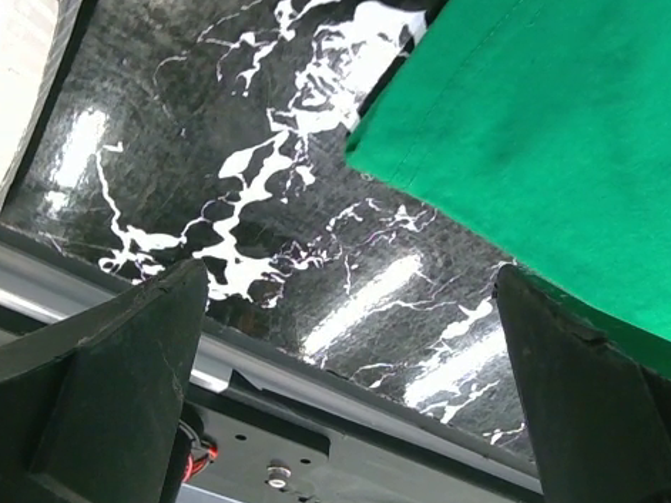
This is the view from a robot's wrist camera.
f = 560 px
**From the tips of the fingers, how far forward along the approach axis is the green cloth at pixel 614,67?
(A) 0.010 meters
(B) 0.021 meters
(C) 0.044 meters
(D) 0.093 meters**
C

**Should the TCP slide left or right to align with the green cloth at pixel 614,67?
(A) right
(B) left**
A

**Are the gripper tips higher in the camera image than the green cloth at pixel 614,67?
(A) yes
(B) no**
B

